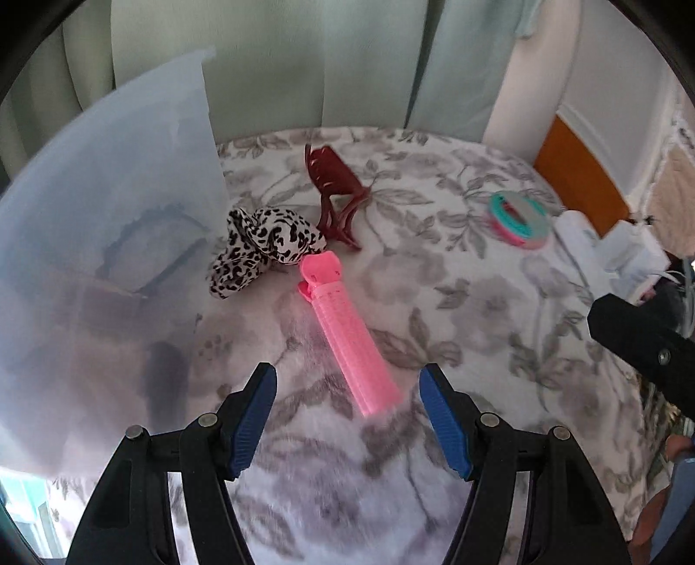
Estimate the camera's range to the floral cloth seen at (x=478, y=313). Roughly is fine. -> 18 cm
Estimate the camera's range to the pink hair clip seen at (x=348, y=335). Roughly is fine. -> 15 cm
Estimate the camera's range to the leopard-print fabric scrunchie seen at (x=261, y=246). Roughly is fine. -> 16 cm
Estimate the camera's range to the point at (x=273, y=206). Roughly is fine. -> 25 cm
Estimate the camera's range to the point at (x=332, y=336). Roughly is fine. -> 15 cm
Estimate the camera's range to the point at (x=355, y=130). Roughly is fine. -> 31 cm
